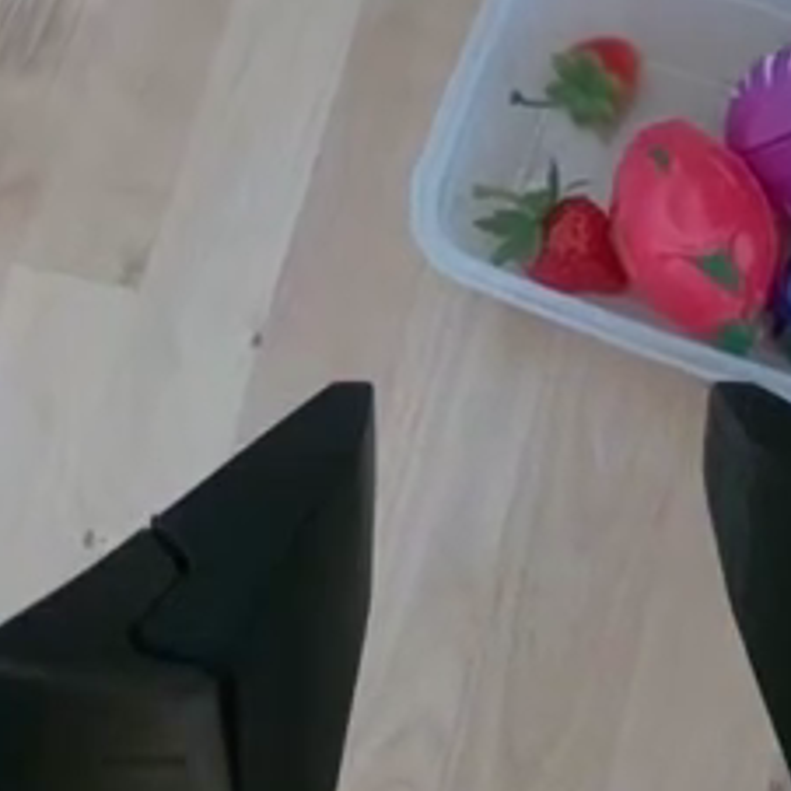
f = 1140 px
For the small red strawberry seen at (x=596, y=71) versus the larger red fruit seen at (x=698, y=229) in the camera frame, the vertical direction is up.
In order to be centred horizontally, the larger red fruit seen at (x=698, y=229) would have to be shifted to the left.
